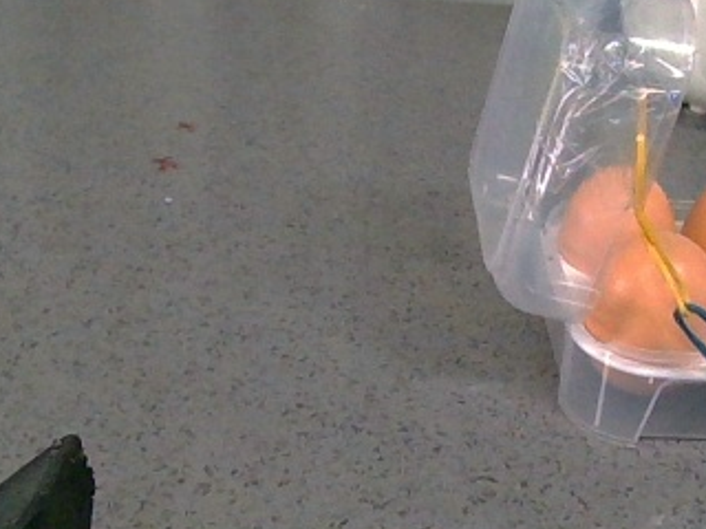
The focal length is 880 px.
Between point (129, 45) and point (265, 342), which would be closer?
point (265, 342)

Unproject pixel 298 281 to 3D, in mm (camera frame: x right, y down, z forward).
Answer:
(-21, 7, 352)

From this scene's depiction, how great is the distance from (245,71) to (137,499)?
36.8cm

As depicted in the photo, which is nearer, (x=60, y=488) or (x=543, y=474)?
(x=60, y=488)

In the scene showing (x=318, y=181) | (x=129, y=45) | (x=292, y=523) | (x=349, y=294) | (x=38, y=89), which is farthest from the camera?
(x=129, y=45)

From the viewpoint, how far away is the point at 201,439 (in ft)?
0.892

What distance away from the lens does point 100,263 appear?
0.359m

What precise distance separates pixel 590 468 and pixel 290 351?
109 mm

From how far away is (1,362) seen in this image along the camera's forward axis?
0.301 m

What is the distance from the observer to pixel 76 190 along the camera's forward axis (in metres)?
0.415

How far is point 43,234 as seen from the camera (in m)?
0.377

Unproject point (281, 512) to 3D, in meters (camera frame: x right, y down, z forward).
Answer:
(-0.020, 0.070, 0.247)

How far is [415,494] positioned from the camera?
254 mm

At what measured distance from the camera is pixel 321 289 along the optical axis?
0.346m

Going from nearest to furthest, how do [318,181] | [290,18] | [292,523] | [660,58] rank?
[660,58], [292,523], [318,181], [290,18]

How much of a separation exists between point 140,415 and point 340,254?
12.1 cm

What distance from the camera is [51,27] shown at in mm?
636

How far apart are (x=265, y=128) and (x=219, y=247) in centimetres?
13.2

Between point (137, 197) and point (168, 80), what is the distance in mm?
160

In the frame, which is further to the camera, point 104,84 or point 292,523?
point 104,84

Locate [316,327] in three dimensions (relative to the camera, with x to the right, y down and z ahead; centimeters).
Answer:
(-1.3, 2.3, 32.5)

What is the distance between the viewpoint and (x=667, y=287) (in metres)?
0.257

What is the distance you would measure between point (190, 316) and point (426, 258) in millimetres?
102
